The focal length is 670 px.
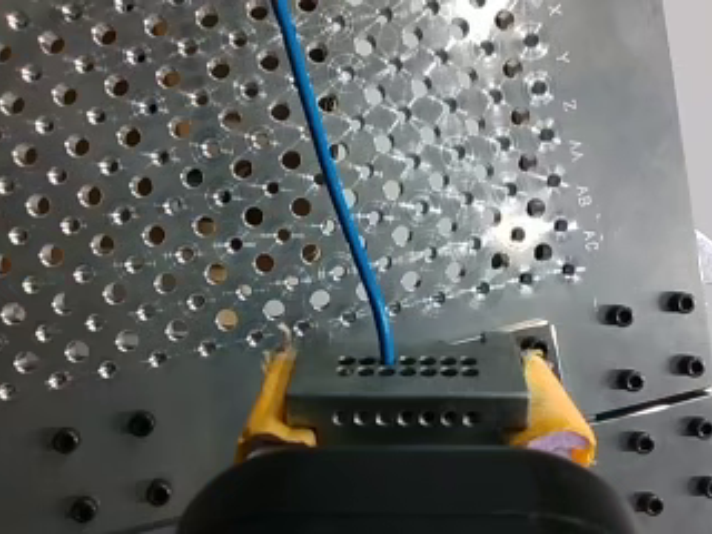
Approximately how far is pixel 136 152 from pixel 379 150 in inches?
3.84

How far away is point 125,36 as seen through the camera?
272 mm

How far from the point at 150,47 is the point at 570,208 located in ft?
0.611

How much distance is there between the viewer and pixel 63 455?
0.281 meters

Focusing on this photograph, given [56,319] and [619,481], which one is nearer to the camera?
[56,319]

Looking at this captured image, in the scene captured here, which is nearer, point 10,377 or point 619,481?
point 10,377

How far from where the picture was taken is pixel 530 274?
293mm

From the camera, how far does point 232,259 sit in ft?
0.923

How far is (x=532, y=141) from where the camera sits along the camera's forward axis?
28.8 cm

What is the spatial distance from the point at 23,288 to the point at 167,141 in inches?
3.22

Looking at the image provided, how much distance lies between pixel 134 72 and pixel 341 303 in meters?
0.123

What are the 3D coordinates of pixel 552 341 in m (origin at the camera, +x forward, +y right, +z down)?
(0.287, 0.086, 0.033)

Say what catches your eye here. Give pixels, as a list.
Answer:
- dark grey connector [406, 374]
- blue cable [332, 185]

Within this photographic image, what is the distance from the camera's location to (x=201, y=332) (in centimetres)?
28.2

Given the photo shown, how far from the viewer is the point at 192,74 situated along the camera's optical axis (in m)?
0.275

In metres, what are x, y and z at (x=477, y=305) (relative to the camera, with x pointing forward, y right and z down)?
(0.291, 0.053, 0.017)

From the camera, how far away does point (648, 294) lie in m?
0.297
